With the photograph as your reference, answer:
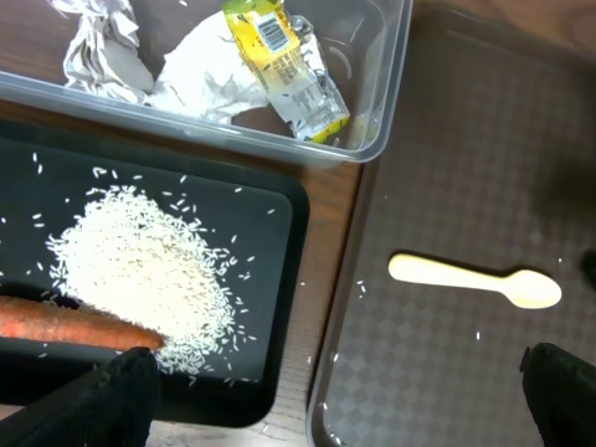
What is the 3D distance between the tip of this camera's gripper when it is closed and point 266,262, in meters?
0.24

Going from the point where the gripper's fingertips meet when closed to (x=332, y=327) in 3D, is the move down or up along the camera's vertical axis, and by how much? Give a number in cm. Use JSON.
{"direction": "down", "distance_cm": 5.3}

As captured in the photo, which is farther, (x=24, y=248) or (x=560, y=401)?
(x=24, y=248)

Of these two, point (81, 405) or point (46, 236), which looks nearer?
point (81, 405)

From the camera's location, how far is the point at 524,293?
34.5 centimetres

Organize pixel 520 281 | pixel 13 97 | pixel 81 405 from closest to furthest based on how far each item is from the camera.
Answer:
pixel 81 405 → pixel 13 97 → pixel 520 281

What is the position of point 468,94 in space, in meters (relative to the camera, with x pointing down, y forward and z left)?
(-0.118, 0.355, -0.157)

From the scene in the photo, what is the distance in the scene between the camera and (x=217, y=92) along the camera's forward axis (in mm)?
320

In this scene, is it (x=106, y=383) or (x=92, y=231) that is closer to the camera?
(x=106, y=383)

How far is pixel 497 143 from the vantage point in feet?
1.17

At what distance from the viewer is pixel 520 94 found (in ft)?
1.18

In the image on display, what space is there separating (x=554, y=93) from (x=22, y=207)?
1.536 feet

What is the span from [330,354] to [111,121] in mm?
253

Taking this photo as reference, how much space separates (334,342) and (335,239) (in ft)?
0.28

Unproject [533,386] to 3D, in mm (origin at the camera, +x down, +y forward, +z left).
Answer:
(38, 88, -54)

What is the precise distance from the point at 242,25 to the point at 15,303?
0.856 feet

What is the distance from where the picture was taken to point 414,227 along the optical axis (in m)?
0.35

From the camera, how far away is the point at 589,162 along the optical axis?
14.22 inches

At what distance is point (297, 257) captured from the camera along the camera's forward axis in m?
0.34

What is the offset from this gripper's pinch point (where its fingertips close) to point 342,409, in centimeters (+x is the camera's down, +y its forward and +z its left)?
(12.3, 24.2, -2.9)

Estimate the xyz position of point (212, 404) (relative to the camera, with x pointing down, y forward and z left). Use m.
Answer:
(0.143, 0.326, 0.066)

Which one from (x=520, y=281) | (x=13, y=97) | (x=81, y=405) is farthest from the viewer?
(x=520, y=281)

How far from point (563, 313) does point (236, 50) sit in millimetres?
369

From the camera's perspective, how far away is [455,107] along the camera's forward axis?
0.35 metres

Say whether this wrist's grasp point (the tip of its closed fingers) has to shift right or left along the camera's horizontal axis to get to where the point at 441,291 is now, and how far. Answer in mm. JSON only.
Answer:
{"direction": "right", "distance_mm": 118}

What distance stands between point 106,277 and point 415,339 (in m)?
0.26

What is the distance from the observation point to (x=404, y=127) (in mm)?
350
